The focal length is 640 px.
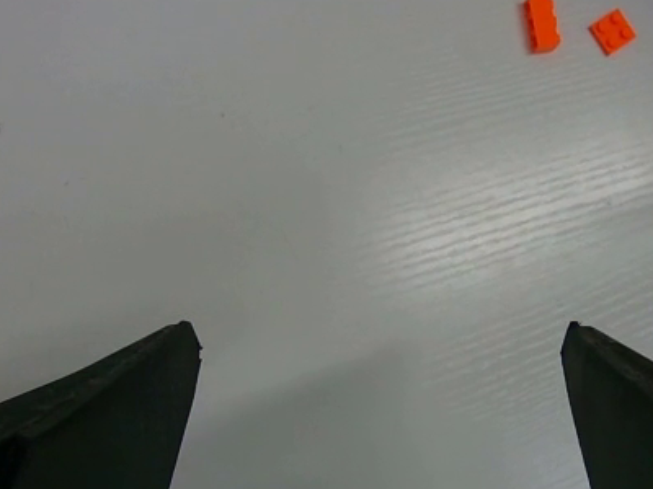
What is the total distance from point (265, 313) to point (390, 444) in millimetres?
74

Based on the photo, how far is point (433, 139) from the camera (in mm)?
270

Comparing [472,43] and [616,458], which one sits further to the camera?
[472,43]

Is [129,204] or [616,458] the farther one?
[129,204]

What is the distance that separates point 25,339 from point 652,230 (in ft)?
0.864

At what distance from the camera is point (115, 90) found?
10.54 inches

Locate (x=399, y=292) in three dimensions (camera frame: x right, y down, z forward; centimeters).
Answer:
(3.1, 2.0, 26.4)

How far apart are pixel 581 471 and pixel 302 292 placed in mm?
142

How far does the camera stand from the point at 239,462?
256 mm

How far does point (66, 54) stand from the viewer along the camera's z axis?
0.268 m

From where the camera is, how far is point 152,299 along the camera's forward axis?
0.856 ft

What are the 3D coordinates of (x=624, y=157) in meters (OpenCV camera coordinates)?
(0.133, -0.039, 0.273)

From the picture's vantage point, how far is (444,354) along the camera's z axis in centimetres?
26.3

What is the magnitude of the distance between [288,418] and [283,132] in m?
0.116

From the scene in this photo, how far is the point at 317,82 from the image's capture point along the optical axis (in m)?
0.271

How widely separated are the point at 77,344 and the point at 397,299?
0.126 metres

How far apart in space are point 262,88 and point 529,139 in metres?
0.116

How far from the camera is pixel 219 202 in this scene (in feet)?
0.869

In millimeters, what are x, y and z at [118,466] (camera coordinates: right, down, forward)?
(-36, 38, 114)

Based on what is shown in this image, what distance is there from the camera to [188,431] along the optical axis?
25.7 centimetres

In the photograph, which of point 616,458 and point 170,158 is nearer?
point 616,458
